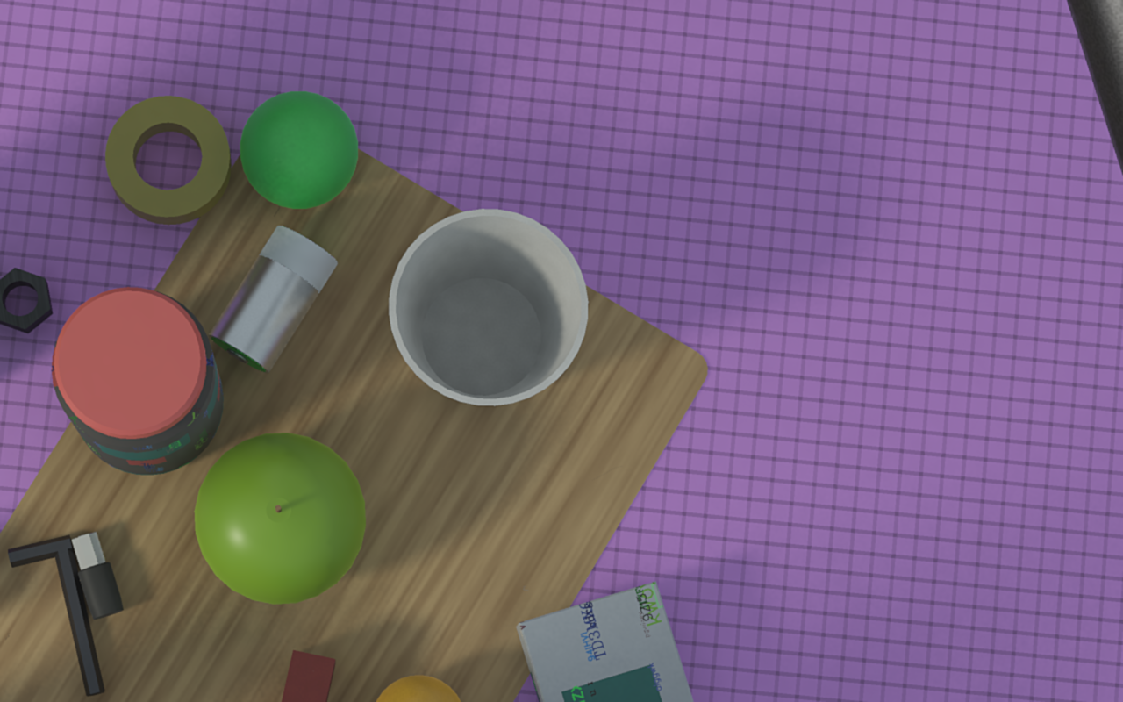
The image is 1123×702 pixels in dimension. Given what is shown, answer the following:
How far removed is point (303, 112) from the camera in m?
1.47

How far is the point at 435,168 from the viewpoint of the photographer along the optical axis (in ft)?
5.01

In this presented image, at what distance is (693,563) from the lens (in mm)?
1506

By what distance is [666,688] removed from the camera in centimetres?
146.7

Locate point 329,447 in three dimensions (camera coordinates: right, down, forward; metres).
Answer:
(-0.105, 0.044, 1.461)

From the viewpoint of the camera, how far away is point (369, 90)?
153.1 cm

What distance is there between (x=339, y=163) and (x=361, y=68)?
72 millimetres

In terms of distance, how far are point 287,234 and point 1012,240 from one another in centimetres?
34.6

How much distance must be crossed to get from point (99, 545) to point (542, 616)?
0.21 meters

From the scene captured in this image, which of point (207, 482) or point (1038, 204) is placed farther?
point (1038, 204)

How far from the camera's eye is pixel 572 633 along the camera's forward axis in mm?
1468

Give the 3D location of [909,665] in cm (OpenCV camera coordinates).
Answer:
(16.2, 14.7, 150.5)

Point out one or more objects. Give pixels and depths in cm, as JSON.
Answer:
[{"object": "cup", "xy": [488, 307], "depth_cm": 151.4}, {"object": "plug", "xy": [96, 577], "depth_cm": 147.4}]

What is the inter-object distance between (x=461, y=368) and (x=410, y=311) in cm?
5.2

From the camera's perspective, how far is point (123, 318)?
137.4cm

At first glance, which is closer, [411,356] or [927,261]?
[411,356]

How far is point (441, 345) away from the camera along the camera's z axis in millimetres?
1510
